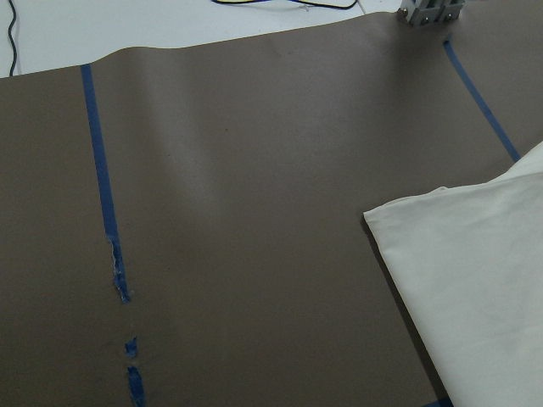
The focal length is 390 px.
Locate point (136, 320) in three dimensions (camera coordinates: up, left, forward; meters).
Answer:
(-0.089, 0.106, 0.307)

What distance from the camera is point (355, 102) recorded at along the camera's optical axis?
0.42 m

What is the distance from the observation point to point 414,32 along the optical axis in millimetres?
467

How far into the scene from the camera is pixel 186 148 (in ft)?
1.24

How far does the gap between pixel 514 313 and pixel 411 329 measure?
0.300 feet

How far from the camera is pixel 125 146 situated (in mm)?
373

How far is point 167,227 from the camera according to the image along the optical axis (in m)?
0.34

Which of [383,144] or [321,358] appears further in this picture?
[383,144]

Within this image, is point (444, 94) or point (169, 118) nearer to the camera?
point (169, 118)

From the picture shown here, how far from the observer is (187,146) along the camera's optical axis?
0.38m

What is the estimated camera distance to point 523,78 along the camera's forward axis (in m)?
0.45

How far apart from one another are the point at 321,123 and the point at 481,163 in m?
0.17

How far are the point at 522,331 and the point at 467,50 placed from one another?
0.32m

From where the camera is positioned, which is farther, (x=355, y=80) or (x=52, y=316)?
(x=355, y=80)

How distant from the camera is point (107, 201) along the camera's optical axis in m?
0.35

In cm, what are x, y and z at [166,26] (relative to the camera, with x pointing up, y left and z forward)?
(26.6, 15.6, 58.6)

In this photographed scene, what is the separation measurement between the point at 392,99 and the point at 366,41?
85 millimetres

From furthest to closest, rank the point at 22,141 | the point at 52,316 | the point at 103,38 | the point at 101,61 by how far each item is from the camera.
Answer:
the point at 103,38
the point at 101,61
the point at 22,141
the point at 52,316

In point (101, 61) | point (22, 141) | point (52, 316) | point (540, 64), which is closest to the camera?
point (52, 316)

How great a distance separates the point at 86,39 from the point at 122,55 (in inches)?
7.73

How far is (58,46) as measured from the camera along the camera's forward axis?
1.816 ft

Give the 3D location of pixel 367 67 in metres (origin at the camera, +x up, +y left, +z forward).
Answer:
(0.154, -0.107, 0.439)

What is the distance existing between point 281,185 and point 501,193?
213 mm
